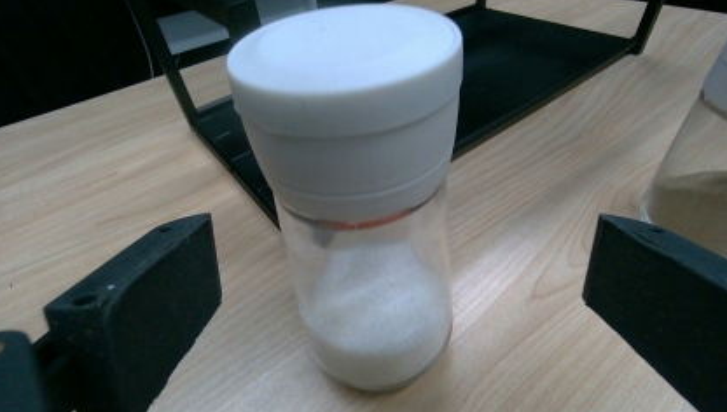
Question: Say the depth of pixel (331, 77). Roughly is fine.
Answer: 8 cm

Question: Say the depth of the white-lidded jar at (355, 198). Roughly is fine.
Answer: 9 cm

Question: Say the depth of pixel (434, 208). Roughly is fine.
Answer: 11 cm

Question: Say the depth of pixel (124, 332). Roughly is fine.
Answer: 6 cm

